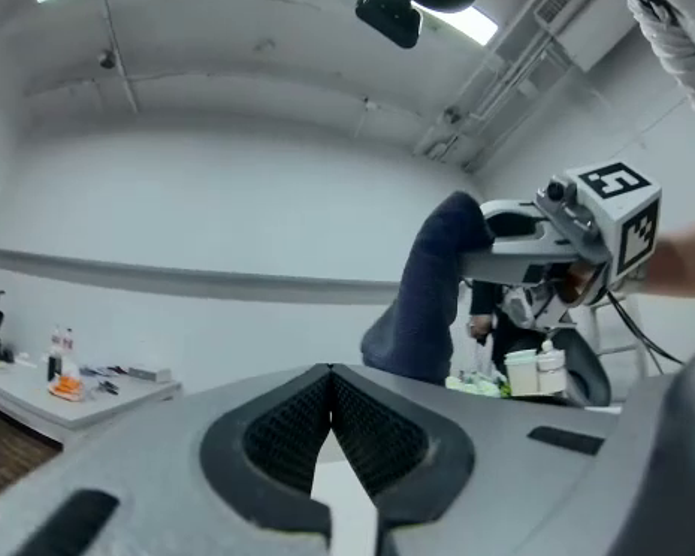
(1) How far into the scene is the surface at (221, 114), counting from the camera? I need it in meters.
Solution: About 1.703 m.
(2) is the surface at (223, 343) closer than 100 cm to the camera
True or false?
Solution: False.
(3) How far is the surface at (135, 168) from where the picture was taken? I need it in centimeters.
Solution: About 129.7 cm.
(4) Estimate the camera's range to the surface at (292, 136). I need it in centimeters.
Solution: About 190.7 cm.
